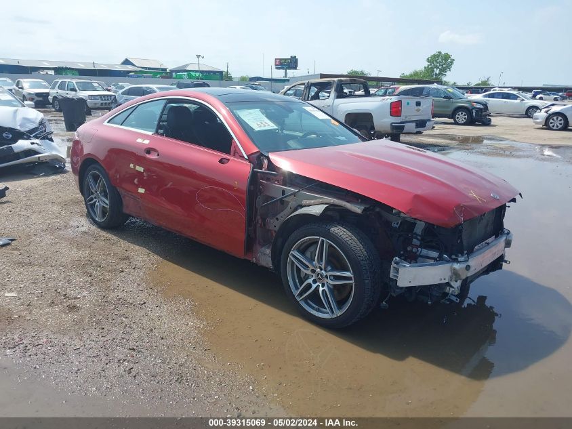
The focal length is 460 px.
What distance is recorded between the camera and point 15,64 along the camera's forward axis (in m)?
69.0

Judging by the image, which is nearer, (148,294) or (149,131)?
(148,294)

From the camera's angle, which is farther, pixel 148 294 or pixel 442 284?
pixel 148 294

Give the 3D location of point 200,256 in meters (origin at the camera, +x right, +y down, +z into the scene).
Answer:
(-0.89, 0.44, 4.89)

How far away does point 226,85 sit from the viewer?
4985cm

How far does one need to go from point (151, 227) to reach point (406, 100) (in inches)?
326

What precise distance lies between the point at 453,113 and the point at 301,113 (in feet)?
60.4

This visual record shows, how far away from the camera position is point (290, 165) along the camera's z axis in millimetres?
3697

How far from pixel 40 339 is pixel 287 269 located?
6.12 ft

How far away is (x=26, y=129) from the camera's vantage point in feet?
27.7

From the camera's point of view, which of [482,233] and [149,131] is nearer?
[482,233]

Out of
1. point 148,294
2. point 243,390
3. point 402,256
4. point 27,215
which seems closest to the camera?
point 243,390

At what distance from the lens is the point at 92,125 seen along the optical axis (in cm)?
558

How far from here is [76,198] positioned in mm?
7002

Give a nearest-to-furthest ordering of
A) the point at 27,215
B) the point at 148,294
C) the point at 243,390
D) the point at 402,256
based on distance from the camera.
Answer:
the point at 243,390
the point at 402,256
the point at 148,294
the point at 27,215

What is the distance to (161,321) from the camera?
3.63 m

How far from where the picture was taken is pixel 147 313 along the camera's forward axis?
3.74 meters

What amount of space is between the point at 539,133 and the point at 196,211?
55.8ft

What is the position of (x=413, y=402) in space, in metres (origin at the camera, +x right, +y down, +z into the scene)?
(0.76, 1.12, 2.78)

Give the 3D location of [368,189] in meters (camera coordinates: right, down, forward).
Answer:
(0.58, -0.18, 3.29)

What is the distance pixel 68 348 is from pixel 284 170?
2.03 m

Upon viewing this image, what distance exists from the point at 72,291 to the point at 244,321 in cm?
160

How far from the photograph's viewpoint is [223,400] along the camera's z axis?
2.75m
